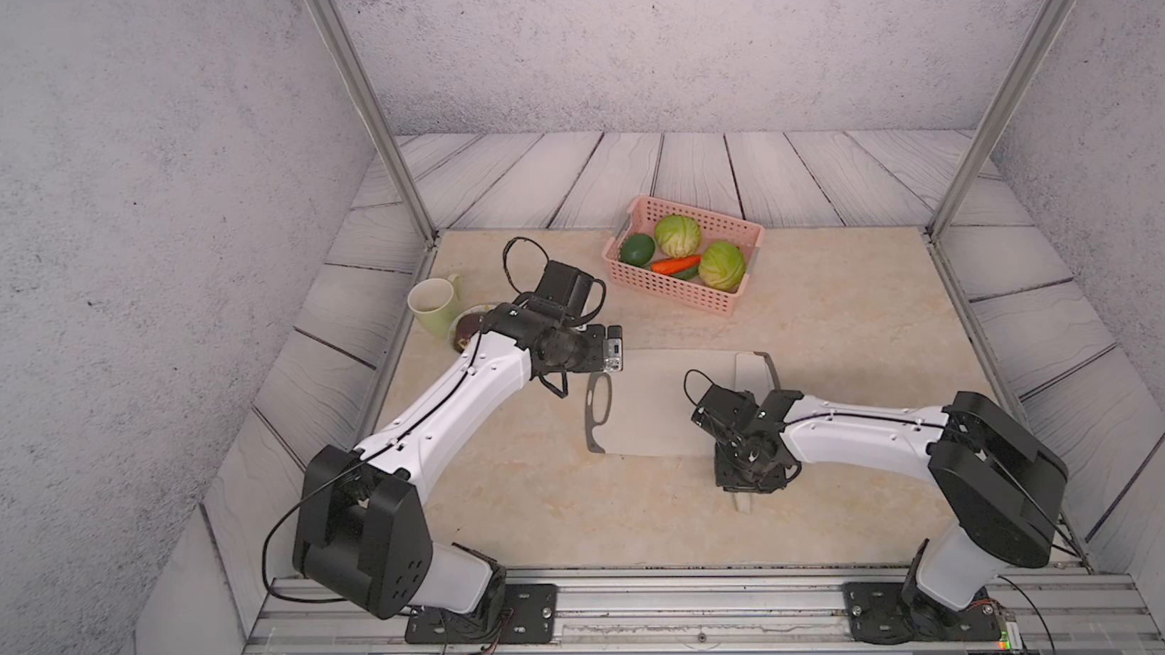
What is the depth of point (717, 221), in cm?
116.9
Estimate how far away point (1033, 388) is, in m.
0.968
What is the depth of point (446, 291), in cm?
99.7
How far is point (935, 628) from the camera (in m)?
0.644
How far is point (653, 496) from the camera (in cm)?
85.3
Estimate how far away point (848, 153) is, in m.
1.120
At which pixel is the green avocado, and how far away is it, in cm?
(636, 248), 114.4 cm
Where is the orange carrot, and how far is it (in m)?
(666, 268), 1.129 m
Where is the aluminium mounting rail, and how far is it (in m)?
(663, 621), 0.742 m
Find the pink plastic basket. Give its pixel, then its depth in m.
(645, 213), 1.221 m
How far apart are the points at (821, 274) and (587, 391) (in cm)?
55.8
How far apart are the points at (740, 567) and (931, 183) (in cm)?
87.8
